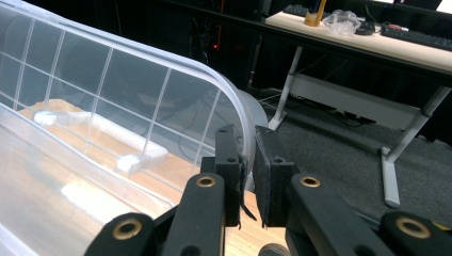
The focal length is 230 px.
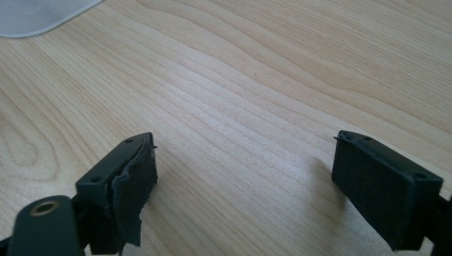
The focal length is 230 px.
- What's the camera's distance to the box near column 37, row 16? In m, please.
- The camera is 0.16 meters from the box near column 37, row 16.
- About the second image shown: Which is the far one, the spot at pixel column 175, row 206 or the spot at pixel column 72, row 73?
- Farther: the spot at pixel column 72, row 73
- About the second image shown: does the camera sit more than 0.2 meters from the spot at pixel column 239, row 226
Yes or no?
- No.
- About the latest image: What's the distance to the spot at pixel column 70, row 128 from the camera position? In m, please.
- That's 0.12 meters.
